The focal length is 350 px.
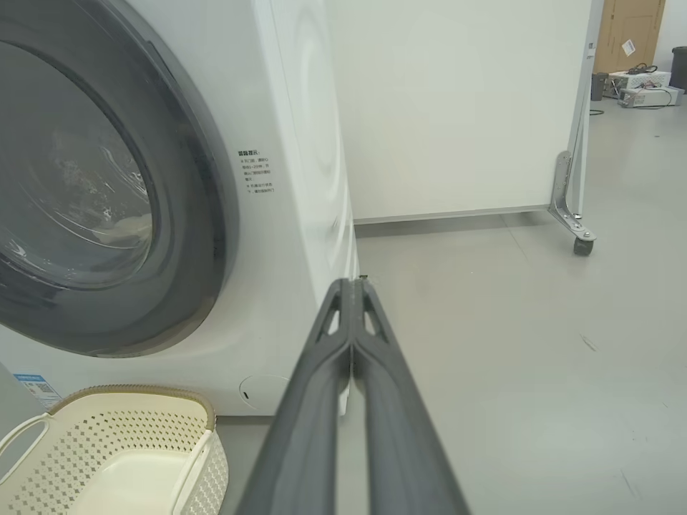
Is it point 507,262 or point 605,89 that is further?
point 605,89

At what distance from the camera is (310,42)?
1.375 feet

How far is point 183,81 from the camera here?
29.3cm

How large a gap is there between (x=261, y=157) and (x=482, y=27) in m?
0.71

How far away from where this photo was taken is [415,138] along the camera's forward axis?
0.90 m

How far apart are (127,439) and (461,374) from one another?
557 millimetres

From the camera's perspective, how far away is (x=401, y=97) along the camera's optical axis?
0.85m

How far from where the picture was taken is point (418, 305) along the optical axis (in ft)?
2.60

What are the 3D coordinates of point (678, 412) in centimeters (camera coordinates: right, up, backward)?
(49.7, -23.0, -51.1)

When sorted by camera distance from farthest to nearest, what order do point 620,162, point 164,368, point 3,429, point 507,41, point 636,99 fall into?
point 636,99 → point 620,162 → point 507,41 → point 3,429 → point 164,368

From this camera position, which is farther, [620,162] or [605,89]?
[605,89]

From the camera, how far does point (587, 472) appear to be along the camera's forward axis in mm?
462

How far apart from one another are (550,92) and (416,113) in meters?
0.32

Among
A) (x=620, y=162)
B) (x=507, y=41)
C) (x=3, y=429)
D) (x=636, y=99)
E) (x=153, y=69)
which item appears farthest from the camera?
(x=636, y=99)

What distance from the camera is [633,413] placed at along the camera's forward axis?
52.1 centimetres

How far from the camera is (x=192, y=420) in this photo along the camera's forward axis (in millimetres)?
488

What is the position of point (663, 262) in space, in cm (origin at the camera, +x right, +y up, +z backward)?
(74.4, -1.1, -81.3)

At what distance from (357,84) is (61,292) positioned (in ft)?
2.37

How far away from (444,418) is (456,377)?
3.34 inches

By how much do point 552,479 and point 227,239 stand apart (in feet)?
1.68

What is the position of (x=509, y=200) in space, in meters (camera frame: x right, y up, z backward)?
(0.459, 0.157, -0.985)

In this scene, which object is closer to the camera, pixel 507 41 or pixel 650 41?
pixel 507 41

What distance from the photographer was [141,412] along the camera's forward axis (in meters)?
0.51
